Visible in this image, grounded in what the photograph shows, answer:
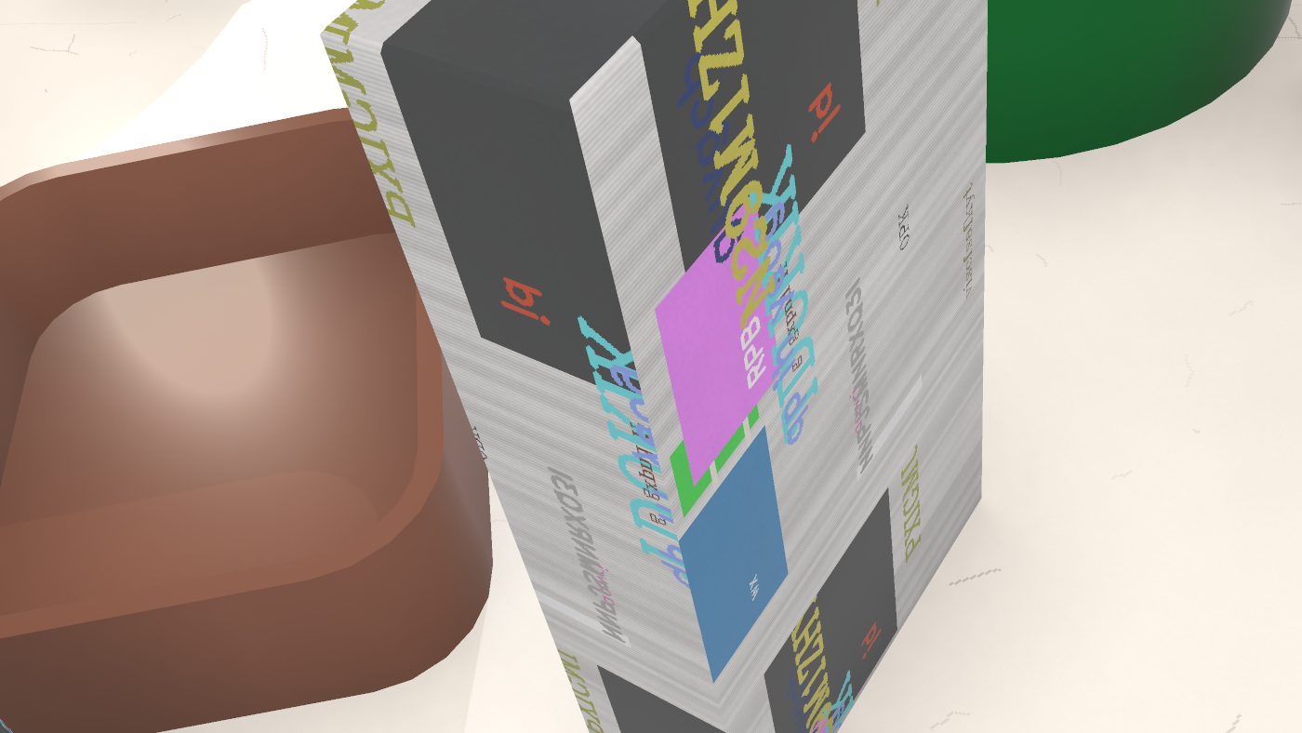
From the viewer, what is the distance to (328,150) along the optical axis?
0.369 m

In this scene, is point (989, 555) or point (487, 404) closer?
point (487, 404)

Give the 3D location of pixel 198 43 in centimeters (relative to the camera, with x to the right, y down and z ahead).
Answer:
(-14.4, -10.3, 47.1)

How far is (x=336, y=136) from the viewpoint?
1.202ft

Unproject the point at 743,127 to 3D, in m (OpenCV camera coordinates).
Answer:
(0.011, -0.027, 0.169)

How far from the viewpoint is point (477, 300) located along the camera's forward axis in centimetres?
17.7

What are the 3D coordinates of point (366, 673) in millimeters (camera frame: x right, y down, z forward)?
(-57, 61, 295)

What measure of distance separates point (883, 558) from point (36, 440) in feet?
0.698

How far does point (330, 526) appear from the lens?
1.072 ft

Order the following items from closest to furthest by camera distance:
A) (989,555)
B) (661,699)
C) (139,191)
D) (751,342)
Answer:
(751,342), (661,699), (989,555), (139,191)

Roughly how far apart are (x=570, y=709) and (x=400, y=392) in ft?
0.316

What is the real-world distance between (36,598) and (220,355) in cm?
7.4

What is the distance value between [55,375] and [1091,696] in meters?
0.259

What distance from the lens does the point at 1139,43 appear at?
351 mm

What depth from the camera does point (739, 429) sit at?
19.5 centimetres

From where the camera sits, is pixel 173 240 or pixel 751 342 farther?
pixel 173 240

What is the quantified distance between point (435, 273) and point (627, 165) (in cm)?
3.7

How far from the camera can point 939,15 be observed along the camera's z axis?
0.205m

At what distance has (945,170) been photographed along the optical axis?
0.227 meters

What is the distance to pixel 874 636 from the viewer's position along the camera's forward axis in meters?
0.277

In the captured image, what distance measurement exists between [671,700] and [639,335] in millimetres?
88

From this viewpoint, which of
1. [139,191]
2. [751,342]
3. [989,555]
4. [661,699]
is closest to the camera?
[751,342]
